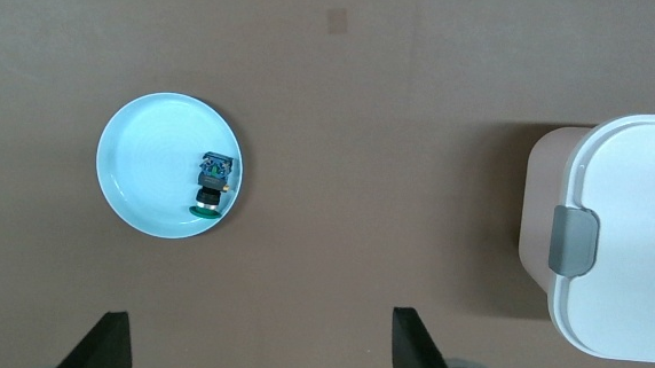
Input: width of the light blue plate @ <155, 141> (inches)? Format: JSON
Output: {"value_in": 7.2}
